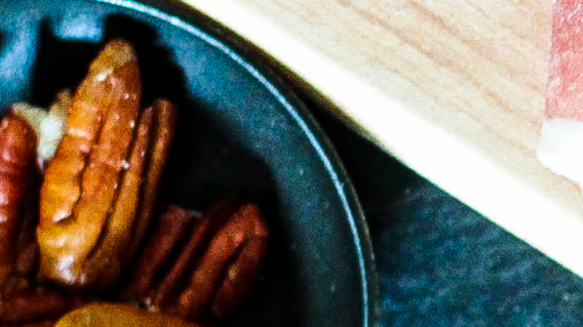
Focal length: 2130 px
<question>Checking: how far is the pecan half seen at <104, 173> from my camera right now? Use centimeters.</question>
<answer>roughly 29.1 centimeters</answer>
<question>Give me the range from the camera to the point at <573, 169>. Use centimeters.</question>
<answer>roughly 27.8 centimeters</answer>
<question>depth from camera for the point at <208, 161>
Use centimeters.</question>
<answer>roughly 30.5 centimeters</answer>
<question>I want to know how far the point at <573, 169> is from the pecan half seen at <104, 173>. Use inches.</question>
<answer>roughly 2.6 inches</answer>
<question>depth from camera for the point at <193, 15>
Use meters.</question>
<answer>roughly 0.288 meters</answer>
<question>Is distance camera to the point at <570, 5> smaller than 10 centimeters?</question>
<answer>no</answer>
